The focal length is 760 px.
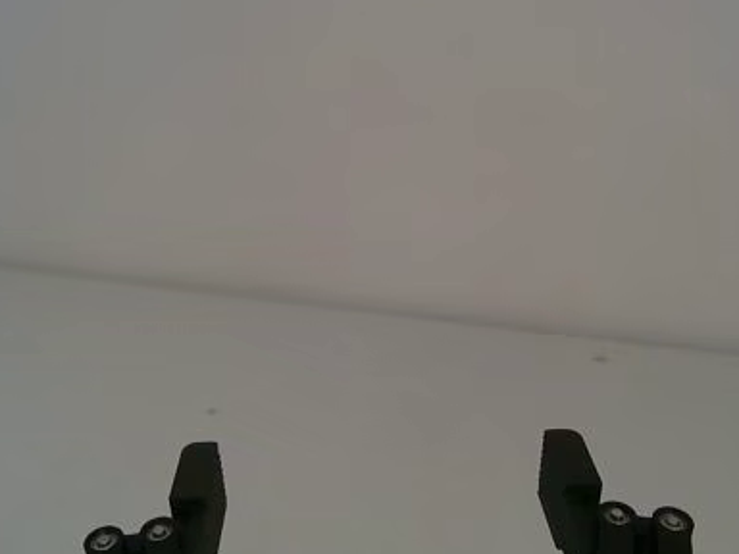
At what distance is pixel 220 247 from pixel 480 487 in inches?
11.75

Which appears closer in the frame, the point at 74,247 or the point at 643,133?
the point at 643,133

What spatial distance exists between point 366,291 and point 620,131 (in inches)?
8.67

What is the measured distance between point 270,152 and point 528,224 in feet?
0.651

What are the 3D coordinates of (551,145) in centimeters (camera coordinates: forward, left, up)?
(53.6, -12.7, 9.2)

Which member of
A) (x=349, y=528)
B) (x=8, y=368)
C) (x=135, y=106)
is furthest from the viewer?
(x=135, y=106)

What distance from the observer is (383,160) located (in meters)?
0.557

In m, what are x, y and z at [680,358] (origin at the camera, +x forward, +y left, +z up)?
(0.538, -0.220, -0.058)

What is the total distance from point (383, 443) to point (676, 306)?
273 millimetres

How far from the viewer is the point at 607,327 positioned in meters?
0.584

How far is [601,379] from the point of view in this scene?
508 millimetres

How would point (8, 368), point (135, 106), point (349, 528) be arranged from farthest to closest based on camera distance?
point (135, 106) → point (8, 368) → point (349, 528)

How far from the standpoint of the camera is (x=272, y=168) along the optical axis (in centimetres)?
57.1

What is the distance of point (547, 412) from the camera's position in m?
0.475

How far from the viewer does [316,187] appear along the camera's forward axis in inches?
22.61

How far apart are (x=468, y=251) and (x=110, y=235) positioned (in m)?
0.288

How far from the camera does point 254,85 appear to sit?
0.543 m

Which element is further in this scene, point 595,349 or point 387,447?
point 595,349

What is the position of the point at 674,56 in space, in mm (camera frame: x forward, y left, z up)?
(498, -198, 143)

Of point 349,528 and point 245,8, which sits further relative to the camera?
point 245,8

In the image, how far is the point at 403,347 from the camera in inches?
20.86

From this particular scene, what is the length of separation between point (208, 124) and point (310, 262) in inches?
5.16

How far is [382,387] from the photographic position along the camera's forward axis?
48.7cm
